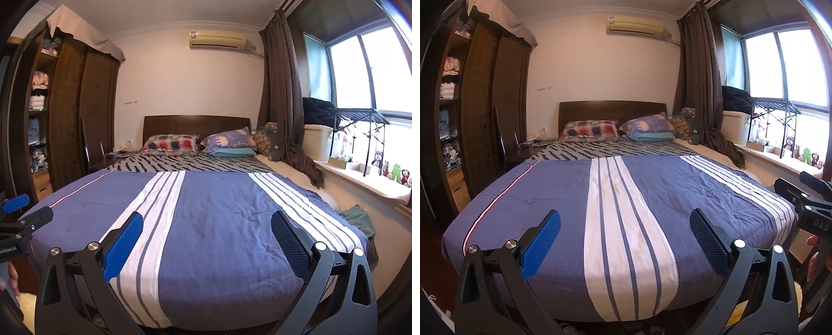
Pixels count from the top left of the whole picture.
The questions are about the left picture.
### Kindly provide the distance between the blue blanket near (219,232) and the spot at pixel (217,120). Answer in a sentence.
Between the blue blanket near (219,232) and the spot at pixel (217,120), the distance is 1.83 m.

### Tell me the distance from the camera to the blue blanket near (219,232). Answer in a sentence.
The picture puts the blue blanket near (219,232) at a depth of 0.45 m.

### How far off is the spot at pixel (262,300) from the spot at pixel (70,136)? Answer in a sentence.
The direct distance between the spot at pixel (70,136) and the spot at pixel (262,300) works out to 2.00 m.

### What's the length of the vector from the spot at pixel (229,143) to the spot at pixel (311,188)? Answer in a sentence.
The actual distance between the spot at pixel (229,143) and the spot at pixel (311,188) is close to 1.06 m.

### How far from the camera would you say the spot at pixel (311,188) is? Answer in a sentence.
The spot at pixel (311,188) appears at a camera distance of 0.93 m.

